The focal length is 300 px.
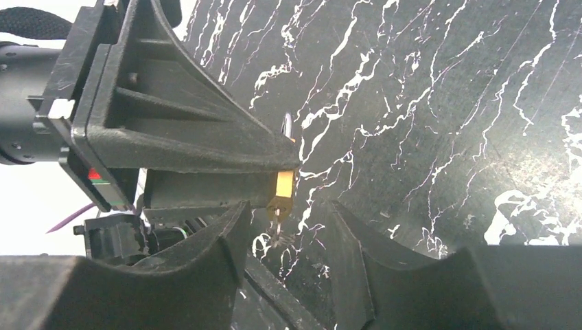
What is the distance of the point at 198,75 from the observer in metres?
0.14

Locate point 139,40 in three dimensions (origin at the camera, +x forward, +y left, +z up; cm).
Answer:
(13.7, 7.1, 5.9)

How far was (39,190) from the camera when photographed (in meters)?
0.57

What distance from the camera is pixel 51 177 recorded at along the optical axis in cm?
57.4

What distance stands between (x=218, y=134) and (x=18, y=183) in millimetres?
634

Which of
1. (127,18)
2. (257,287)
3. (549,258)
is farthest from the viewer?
(257,287)

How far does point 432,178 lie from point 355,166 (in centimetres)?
7.7

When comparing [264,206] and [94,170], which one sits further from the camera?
[264,206]

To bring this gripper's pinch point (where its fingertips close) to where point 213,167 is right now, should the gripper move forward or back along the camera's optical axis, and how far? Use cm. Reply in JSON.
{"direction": "back", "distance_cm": 2.4}

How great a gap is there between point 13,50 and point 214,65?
1.221 ft

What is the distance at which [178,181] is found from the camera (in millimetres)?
161

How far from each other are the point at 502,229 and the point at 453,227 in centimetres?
3.5

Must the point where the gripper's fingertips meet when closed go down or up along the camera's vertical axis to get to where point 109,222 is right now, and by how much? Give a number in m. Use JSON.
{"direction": "down", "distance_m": 0.049}

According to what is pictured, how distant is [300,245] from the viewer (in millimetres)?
347

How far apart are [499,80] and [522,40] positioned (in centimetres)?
3.5

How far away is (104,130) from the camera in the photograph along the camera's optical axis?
103 millimetres

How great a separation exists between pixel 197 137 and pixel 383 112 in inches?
9.01

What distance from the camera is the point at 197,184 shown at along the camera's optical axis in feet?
0.53

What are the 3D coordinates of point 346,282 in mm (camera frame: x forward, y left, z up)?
(99, -19, -38)

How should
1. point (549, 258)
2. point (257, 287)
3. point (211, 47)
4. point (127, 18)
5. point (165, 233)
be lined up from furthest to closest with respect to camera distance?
1. point (211, 47)
2. point (165, 233)
3. point (257, 287)
4. point (127, 18)
5. point (549, 258)

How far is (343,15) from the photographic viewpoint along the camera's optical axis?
35.0 cm

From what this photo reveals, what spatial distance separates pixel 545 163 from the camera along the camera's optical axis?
0.739 feet

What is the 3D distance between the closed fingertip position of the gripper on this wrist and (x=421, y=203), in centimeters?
18.0

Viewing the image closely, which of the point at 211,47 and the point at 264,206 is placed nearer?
the point at 264,206

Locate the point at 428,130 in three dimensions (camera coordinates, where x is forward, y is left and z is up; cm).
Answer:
(27.9, -12.9, 3.5)

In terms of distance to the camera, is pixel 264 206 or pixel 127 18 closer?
pixel 127 18

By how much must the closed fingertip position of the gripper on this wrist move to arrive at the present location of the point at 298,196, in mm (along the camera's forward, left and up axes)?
(208, -16, -16)
